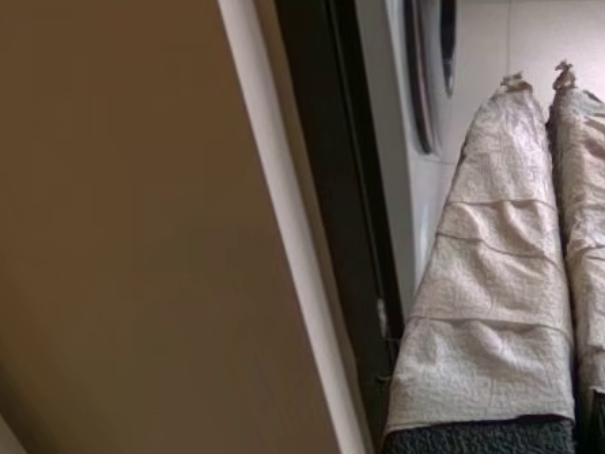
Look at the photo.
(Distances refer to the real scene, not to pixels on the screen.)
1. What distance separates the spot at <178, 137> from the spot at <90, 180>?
8.3 cm
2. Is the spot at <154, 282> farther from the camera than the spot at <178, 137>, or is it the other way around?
the spot at <154, 282>
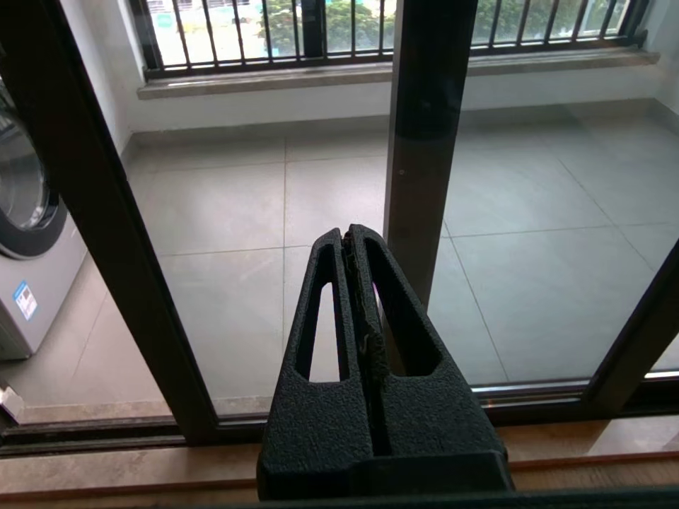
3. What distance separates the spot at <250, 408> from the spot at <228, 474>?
20.8 cm
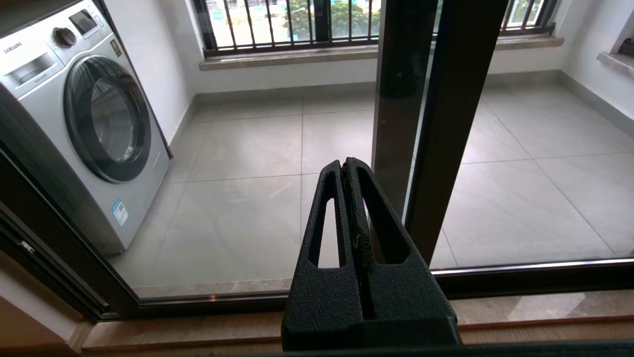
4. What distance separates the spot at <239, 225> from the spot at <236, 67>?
133.9 cm
